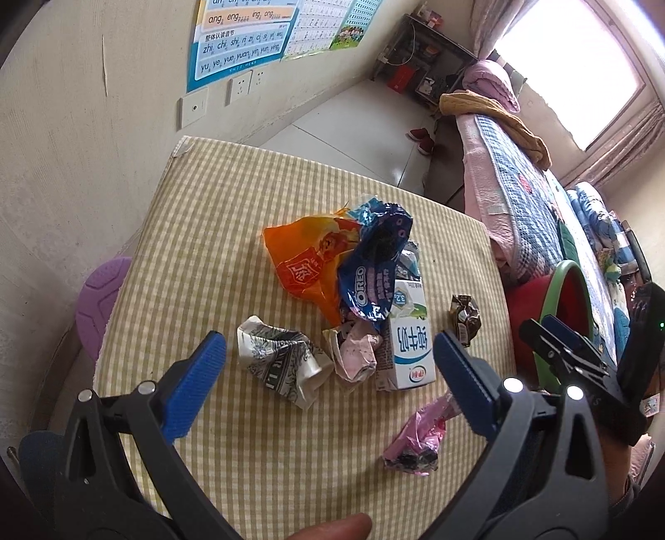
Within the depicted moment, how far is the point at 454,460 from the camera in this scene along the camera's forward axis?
0.707 feet

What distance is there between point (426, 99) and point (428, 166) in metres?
1.060

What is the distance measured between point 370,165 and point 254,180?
0.953m

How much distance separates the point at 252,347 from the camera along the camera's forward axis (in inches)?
6.92

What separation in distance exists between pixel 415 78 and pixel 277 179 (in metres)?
2.280

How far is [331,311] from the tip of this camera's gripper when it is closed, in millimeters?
95

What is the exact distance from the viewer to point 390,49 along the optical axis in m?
1.547

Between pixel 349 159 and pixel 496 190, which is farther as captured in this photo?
pixel 349 159

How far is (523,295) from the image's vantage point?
0.370 m

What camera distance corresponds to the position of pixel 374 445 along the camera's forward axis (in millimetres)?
203

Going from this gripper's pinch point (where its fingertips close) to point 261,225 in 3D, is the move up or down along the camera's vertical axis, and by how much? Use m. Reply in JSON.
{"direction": "up", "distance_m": 0.073}

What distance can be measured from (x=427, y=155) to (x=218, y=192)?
147.3 centimetres

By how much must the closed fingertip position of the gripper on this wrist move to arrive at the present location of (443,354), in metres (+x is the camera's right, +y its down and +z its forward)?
(0.049, 0.006, -0.034)

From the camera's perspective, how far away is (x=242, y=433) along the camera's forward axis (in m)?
0.170

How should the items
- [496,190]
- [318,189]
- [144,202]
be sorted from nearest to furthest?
[318,189]
[144,202]
[496,190]

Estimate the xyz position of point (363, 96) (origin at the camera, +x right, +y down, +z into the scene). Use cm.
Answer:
(23.2, -114.2, 151.4)

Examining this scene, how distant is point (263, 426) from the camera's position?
180mm

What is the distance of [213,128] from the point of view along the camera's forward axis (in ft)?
1.958

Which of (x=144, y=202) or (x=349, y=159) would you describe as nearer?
(x=144, y=202)

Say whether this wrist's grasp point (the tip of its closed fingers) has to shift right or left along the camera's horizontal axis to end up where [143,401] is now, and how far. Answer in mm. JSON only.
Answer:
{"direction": "left", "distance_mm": 58}

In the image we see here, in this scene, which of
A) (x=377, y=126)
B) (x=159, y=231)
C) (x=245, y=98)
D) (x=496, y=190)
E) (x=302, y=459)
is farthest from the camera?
(x=377, y=126)

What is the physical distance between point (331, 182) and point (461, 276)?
0.238 m

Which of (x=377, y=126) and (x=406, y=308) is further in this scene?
(x=377, y=126)

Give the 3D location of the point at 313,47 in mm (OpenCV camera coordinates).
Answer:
(-67, -815, 727)

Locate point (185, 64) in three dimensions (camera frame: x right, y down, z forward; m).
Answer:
(-0.290, -0.395, 0.335)

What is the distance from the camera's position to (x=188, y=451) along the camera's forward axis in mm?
144

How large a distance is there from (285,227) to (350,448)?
227 millimetres
